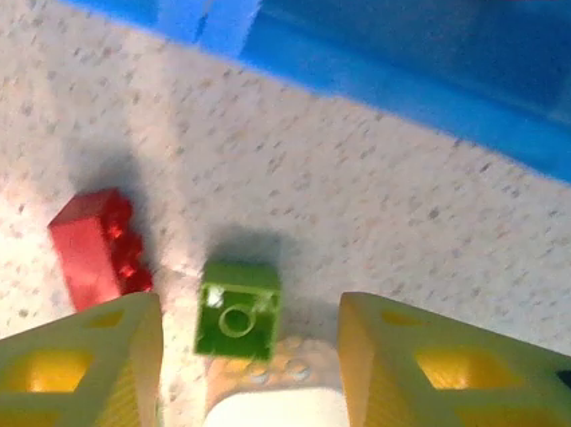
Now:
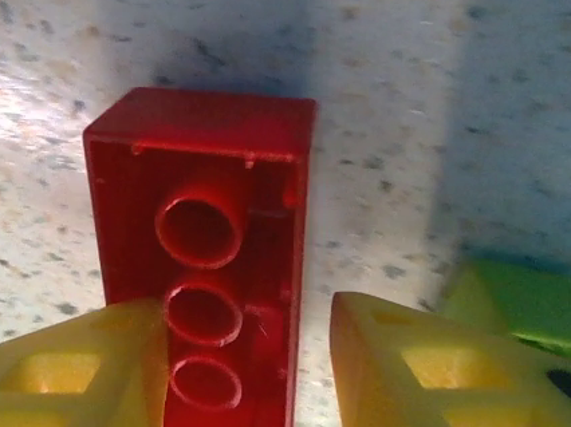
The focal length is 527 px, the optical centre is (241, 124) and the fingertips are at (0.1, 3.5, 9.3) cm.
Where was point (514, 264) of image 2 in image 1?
[236, 264]
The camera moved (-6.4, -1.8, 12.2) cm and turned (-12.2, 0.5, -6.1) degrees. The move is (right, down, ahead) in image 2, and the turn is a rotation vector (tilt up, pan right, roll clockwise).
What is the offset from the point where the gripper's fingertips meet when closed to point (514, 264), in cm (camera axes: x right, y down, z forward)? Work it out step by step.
In image 1: (236, 264)
Lens distortion: small
Corrected for the turn = (236, 264) rotated by (12.2, -0.5, 6.1) degrees = (223, 147)
Parallax in x = 223 - 514 = -291 px
Pixels from centre = 223 - 241 = -18 px
Depth = (focal length * move right - pixels from centre * move ahead) / parallax = (527 * (-6.4) - (-18) * 12.2) / (-291) = (-3372.8 - (-219.6)) / (-291) = -3153.2 / (-291) = 10.8 cm
Right of the camera = (x - centre x) * depth / focal length = (514 - 241) * 10.8 / 527 = 5.6 cm
Down from the camera = (y - centre y) * depth / focal length = (264 - 124) * 10.8 / 527 = 2.9 cm
From the fingertips = (right, down, depth) - fingertips = (5.6, 2.9, 10.8) - (0.1, 3.5, 9.3) = (5.5, -0.6, 1.5) cm
Between the fingers? no
